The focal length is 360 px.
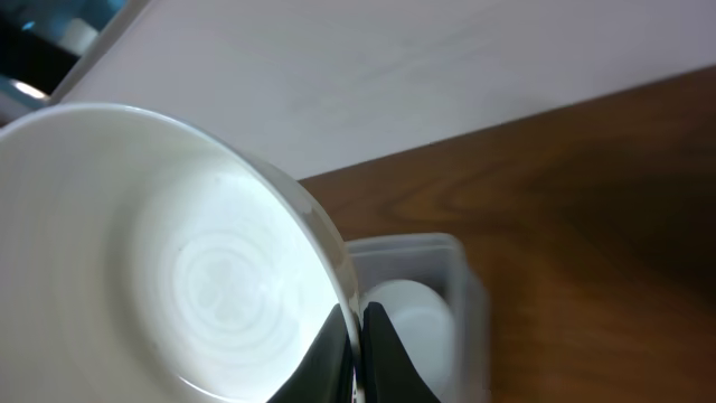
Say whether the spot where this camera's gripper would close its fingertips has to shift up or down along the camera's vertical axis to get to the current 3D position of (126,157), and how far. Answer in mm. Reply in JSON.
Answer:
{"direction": "up", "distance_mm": 49}

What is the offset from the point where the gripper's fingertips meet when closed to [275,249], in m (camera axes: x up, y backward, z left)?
(0.019, -0.025, 0.026)

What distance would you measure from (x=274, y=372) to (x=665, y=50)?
413 millimetres

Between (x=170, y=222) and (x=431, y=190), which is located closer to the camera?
(x=170, y=222)

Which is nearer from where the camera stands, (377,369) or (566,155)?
(377,369)

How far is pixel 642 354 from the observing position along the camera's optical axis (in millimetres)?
264

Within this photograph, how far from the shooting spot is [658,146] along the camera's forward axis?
1.098 ft

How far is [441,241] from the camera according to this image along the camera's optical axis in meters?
0.304

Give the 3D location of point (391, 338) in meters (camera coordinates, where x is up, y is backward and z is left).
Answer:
(-0.029, -0.075, -0.008)

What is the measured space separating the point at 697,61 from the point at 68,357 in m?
0.492

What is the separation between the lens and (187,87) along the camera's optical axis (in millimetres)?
529

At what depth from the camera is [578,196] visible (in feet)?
1.164

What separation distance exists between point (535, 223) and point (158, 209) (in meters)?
0.348

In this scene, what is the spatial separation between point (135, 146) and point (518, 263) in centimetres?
34.2

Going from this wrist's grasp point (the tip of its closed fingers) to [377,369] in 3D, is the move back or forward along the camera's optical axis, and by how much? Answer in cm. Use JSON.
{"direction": "back", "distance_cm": 3.1}

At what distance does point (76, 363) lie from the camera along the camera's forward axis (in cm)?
13.3

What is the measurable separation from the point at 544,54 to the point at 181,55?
0.432 m

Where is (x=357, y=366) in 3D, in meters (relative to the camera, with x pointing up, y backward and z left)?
(-0.036, -0.078, -0.001)

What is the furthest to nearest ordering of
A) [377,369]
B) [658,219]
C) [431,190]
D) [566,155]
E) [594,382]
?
[431,190], [566,155], [658,219], [594,382], [377,369]

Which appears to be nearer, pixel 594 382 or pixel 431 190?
pixel 594 382

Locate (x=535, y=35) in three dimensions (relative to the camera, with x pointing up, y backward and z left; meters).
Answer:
(0.154, -0.338, -0.169)

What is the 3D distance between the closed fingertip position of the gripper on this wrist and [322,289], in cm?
2.6

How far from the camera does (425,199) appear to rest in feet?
1.548

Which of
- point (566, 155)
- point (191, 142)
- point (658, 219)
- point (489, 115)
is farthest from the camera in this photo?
point (489, 115)

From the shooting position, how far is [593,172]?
358 mm

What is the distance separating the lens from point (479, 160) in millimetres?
452

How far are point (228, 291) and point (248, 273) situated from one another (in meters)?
0.010
